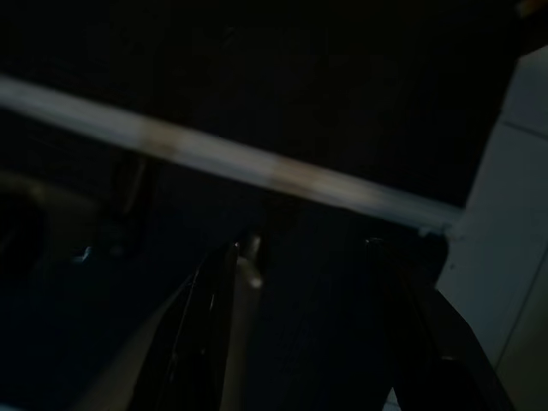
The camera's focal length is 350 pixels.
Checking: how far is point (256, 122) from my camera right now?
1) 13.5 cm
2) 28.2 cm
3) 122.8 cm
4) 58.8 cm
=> 4
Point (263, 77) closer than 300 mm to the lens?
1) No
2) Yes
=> 1
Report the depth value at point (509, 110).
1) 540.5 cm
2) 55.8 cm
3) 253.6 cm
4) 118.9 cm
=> 2
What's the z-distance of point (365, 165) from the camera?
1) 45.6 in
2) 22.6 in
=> 2
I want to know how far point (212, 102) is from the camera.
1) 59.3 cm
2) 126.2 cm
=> 1
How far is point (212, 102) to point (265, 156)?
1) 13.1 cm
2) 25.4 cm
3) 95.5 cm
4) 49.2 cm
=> 1
